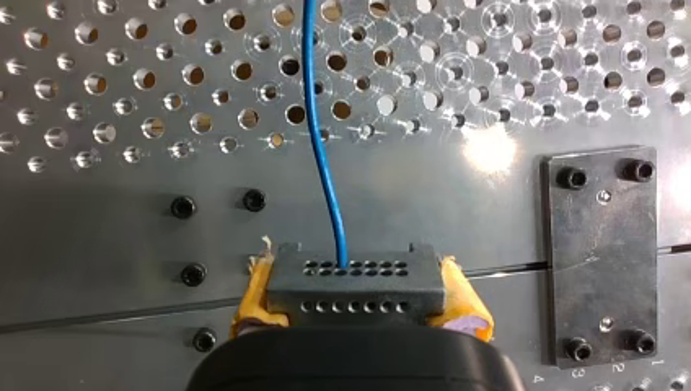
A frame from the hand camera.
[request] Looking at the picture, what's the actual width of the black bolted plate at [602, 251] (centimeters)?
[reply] My estimate is 5.0 cm.
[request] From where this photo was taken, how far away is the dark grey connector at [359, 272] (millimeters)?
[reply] About 120 mm.
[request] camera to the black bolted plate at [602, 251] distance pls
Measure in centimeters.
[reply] 22.4 cm.
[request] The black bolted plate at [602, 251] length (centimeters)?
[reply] I'd say 10.0 cm.
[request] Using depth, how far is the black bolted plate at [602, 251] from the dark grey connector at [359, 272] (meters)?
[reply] I'd say 0.153 m.
